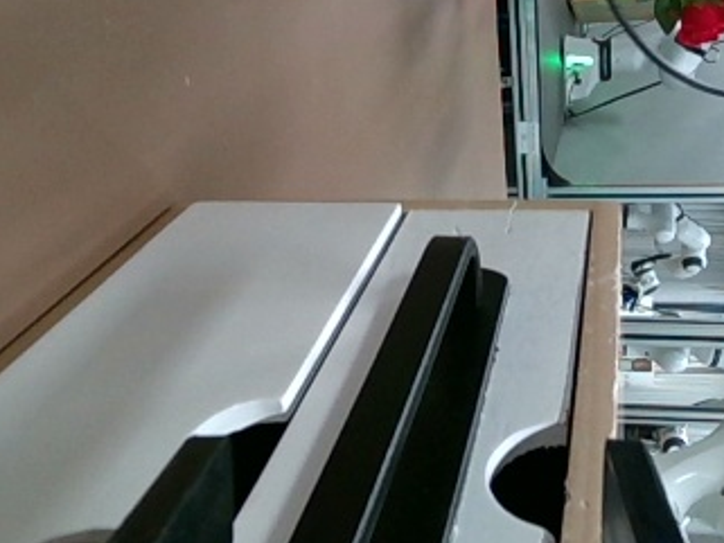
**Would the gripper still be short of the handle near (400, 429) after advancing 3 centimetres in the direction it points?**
Yep.

